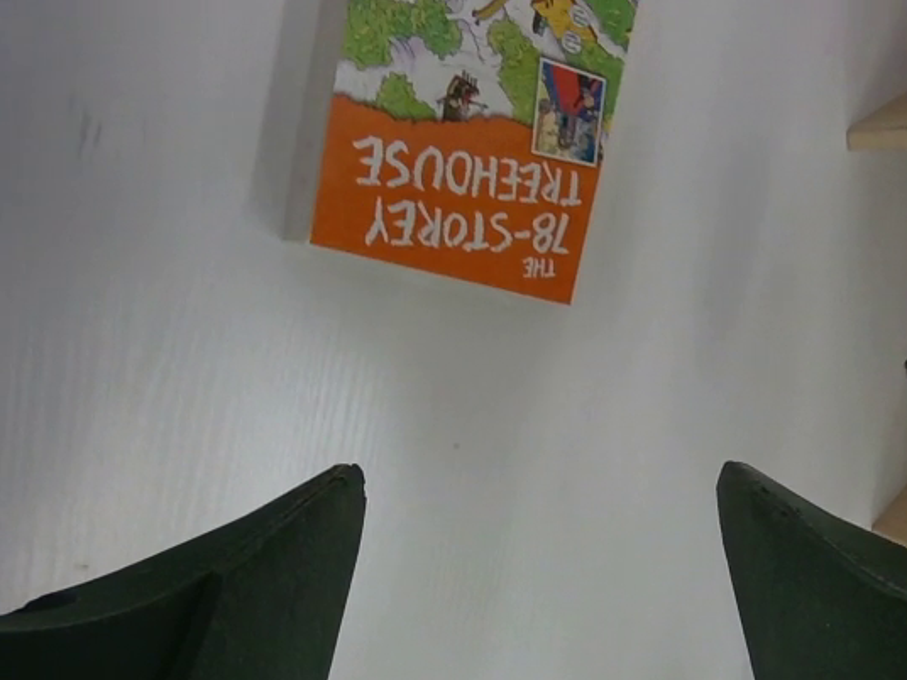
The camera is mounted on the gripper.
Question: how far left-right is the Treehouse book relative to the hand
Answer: Left by 25 millimeters.

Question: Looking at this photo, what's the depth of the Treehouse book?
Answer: 255 millimeters.

